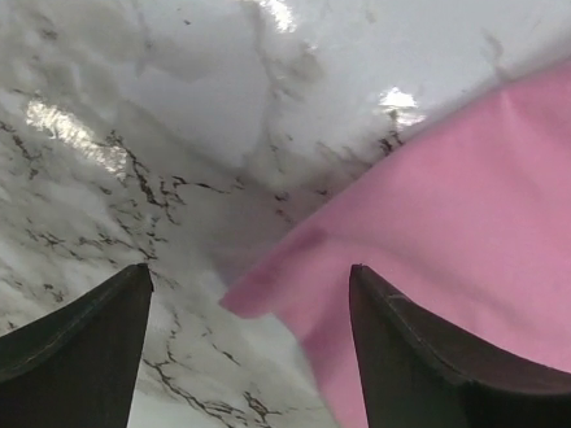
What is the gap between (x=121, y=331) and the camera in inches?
4.70

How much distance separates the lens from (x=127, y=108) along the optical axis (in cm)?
16.0

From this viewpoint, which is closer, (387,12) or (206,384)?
(387,12)

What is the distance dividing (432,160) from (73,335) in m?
0.13

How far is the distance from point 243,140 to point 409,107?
5.6 centimetres

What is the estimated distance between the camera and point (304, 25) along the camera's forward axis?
158mm

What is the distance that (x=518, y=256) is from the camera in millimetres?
192

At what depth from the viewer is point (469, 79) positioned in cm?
16.9

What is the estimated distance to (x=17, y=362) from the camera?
7.8 centimetres

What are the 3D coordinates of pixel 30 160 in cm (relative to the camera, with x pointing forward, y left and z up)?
(16.1, 8.3, 1.7)

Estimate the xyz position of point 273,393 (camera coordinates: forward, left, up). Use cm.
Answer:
(20.0, 0.5, -7.1)

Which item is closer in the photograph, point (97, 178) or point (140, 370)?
point (97, 178)

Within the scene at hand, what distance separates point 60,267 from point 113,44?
7.8 centimetres

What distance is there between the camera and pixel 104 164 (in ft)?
0.54

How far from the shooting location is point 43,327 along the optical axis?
3.77 inches

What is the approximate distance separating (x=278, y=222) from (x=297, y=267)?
1.7 cm

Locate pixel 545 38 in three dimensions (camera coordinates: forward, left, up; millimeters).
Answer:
(167, -85, 58)

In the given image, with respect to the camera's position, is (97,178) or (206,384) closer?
(97,178)

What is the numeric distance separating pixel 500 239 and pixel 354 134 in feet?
0.23

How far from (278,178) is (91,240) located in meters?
0.07

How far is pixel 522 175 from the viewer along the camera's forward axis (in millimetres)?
182
